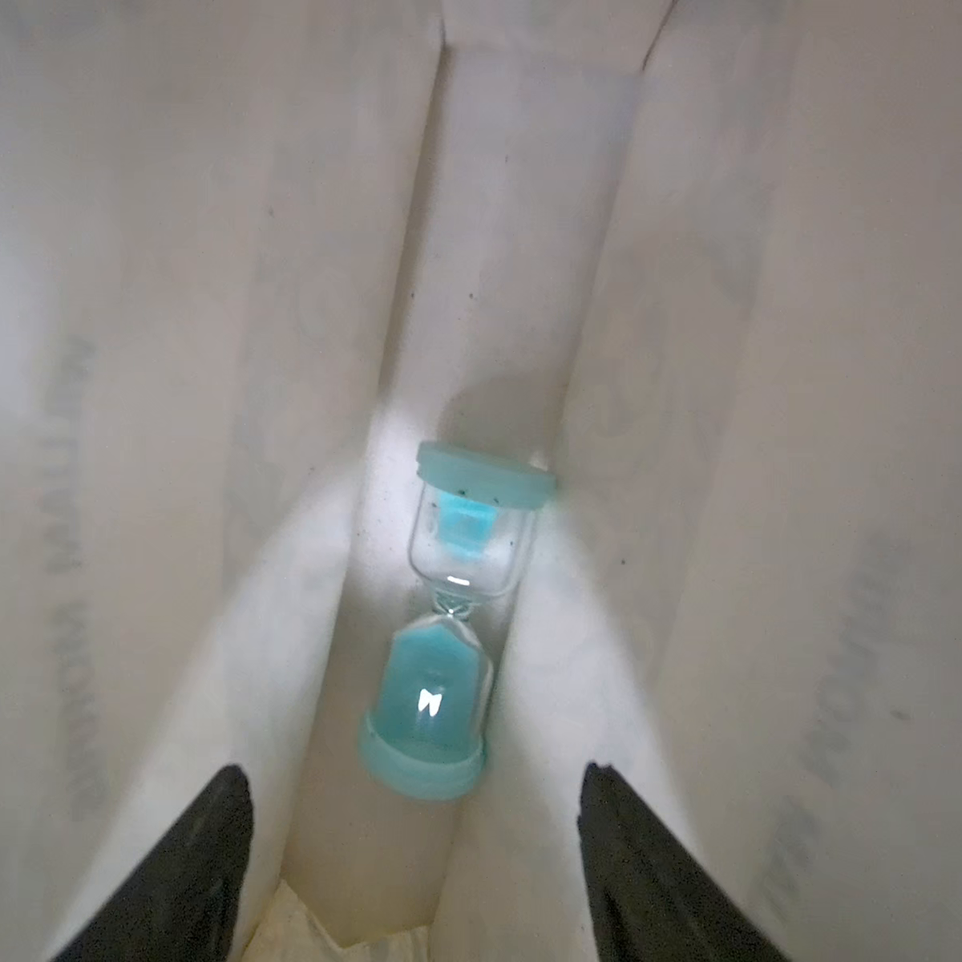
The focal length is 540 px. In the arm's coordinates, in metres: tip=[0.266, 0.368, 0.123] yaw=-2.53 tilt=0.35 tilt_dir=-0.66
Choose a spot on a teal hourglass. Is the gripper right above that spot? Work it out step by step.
Teal hourglass: pixel (454, 616)
Going straight down, the gripper lands at: (468, 599)
Error right in the image ≈ -0.005 m
Error up in the image ≈ -0.006 m
Image right, in the arm's axes = (cos(yaw), sin(yaw)) = (cos(-2.53), sin(-2.53)) = (-0.819, -0.574)
Image up, in the arm's axes = (-sin(yaw), cos(yaw)) = (0.574, -0.819)
Move = error right * image right + error up * image up = -0.005 * (-0.819, -0.574) + (-0.006) * (0.574, -0.819) = (0.001, 0.008) m
Goal = tip + move = (0.266, 0.368) + (0.001, 0.008) = (0.267, 0.376) m
Length of the move = sqrt(0.001^2 + 0.008^2) = 0.008 m
Lined up (within 0.02 m)? 0.008 < 0.02, so yes
